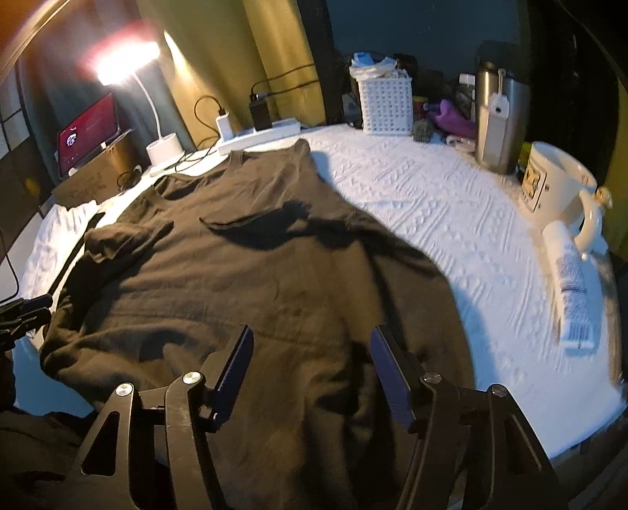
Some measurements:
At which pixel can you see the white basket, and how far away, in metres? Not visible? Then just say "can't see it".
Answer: (387, 106), 0.34 m
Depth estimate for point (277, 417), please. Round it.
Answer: That's 0.12 m.
